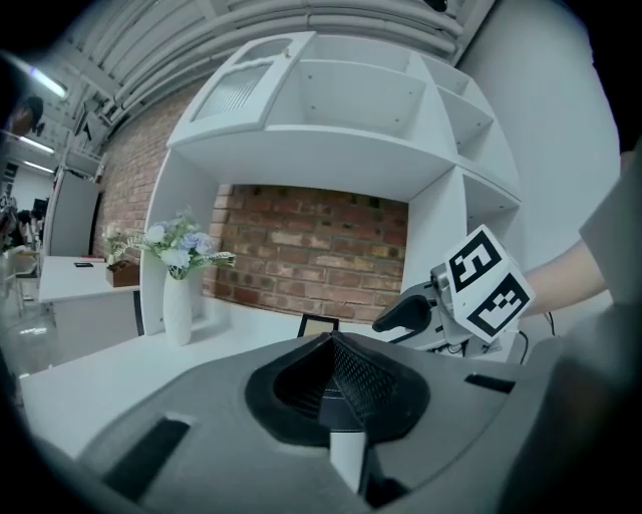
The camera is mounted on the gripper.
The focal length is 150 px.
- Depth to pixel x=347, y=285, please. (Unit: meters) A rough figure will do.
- approximately 0.51 m
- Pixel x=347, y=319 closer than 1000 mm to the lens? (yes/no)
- yes
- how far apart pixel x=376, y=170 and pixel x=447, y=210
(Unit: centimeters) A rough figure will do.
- approximately 18 cm
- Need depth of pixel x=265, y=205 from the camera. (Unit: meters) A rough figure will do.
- approximately 0.53 m
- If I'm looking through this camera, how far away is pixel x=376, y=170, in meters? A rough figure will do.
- approximately 0.32 m
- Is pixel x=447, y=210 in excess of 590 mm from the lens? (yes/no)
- no
